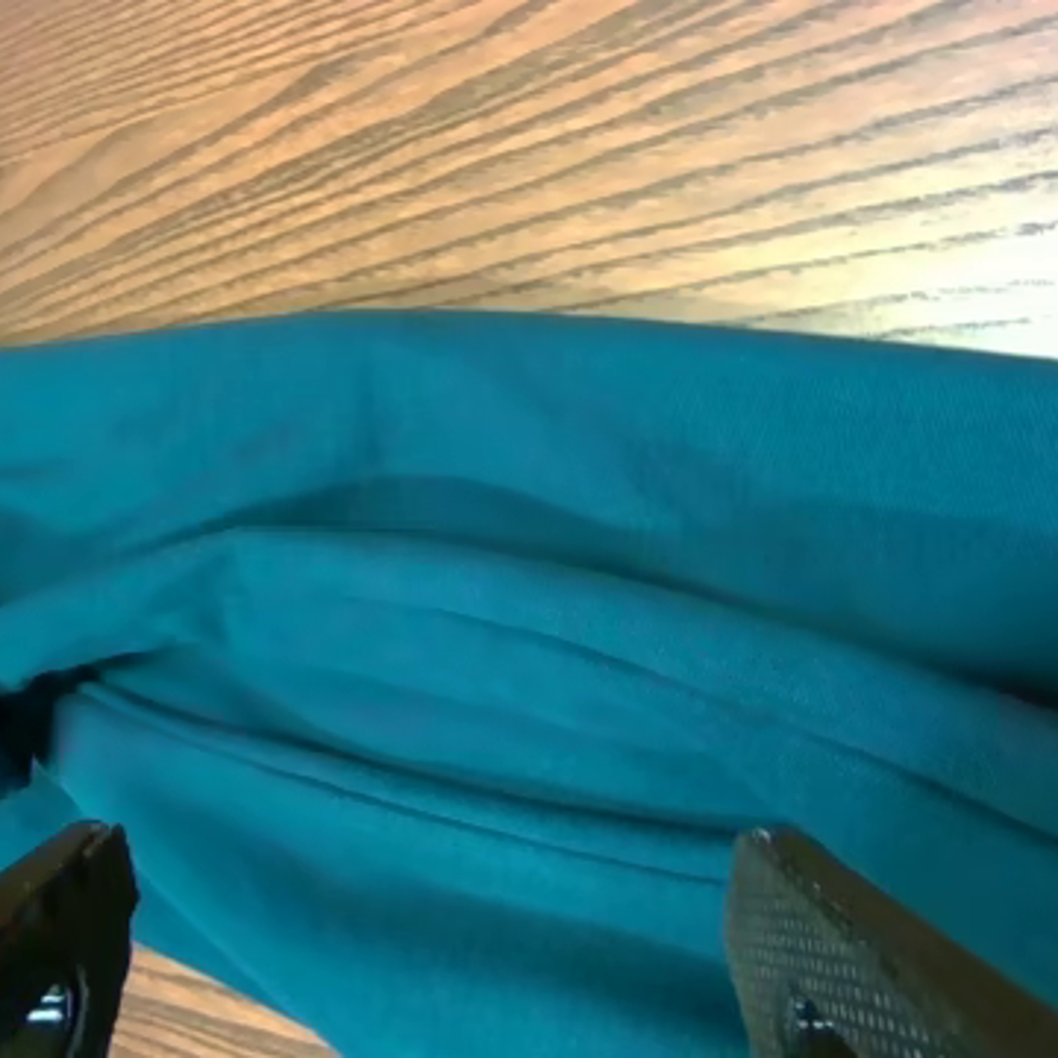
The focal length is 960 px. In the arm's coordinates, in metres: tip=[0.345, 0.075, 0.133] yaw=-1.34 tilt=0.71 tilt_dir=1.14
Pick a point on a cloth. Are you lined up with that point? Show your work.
Cloth: pixel (445, 606)
Spot straight below the gripper: (761, 688)
Offset right in the image ≈ -0.078 m
Offset up in the image ≈ 0.012 m
Image right, in the arm's axes = (cos(yaw), sin(yaw)) = (cos(-1.34), sin(-1.34)) = (0.229, -0.973)
Image up, in the arm's axes = (-sin(yaw), cos(yaw)) = (0.973, 0.229)
Move = offset right × image right + offset up × image up = -0.078 × (0.229, -0.973) + 0.012 × (0.973, 0.229) = (-0.006, 0.079) m
New position = tip + move = (0.345, 0.075) + (-0.006, 0.079) = (0.339, 0.154) m
Distance to move = √((-0.006)² + 0.079²) = 0.079 m
Lined up (within 0.02 m)? 0.079 ≥ 0.02, so no
